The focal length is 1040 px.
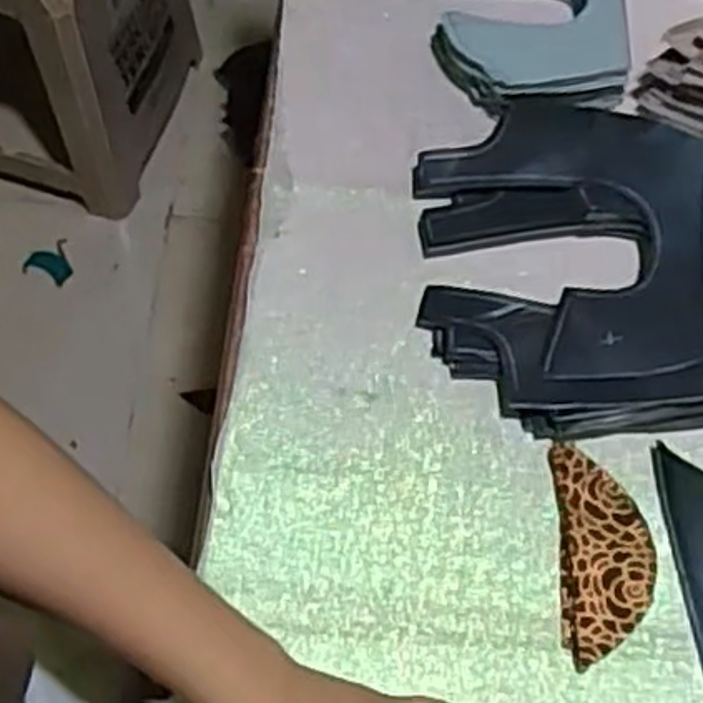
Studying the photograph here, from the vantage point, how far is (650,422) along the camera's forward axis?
1.912 feet

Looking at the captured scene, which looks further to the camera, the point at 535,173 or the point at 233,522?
the point at 535,173

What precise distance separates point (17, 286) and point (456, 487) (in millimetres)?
974

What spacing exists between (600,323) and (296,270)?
0.180 meters

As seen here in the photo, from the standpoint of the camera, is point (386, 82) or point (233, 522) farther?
point (386, 82)

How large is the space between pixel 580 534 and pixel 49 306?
98.7 centimetres

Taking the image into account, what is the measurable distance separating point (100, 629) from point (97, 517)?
0.044 m

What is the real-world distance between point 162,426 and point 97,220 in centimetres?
31.1

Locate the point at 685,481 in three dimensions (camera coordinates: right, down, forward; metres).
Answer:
(0.182, 0.071, 0.576)

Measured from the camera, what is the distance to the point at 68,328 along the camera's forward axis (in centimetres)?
137.1

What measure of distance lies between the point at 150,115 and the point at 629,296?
961mm

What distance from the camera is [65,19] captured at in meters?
1.162

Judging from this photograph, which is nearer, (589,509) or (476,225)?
(589,509)

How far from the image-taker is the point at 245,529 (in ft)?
1.837

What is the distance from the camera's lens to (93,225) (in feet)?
4.723

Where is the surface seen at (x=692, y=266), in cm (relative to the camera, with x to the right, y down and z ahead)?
(19.5, -4.9, 60.8)

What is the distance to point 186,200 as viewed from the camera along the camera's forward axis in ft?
4.797

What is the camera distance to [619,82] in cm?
66.1

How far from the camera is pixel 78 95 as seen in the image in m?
1.217

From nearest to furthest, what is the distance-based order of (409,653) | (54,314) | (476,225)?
(409,653)
(476,225)
(54,314)

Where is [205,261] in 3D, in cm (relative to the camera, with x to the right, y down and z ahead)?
(-19.9, -12.1, 140.5)

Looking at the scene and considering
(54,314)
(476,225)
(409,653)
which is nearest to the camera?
(409,653)

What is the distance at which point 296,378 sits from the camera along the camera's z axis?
1.960ft
